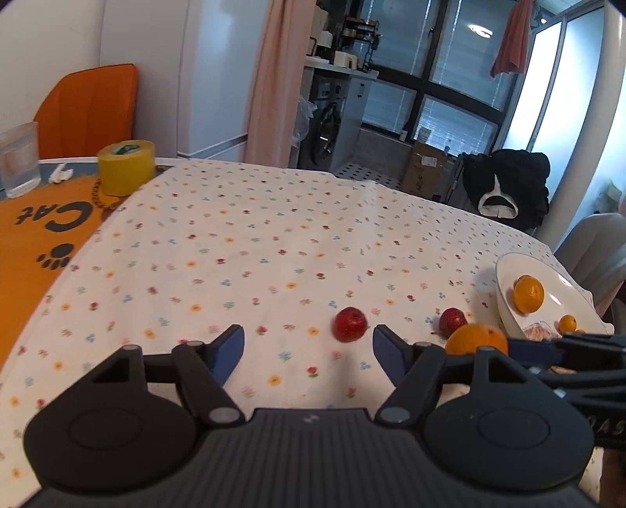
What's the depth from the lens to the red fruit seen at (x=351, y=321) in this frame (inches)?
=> roughly 7.9 inches
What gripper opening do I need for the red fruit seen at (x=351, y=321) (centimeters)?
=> roughly 2.6 centimeters
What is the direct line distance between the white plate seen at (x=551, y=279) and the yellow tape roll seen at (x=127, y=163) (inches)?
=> roughly 22.1 inches
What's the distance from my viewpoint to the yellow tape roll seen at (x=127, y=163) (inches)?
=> roughly 11.3 inches
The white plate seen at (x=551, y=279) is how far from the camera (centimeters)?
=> roughly 29.0 centimeters
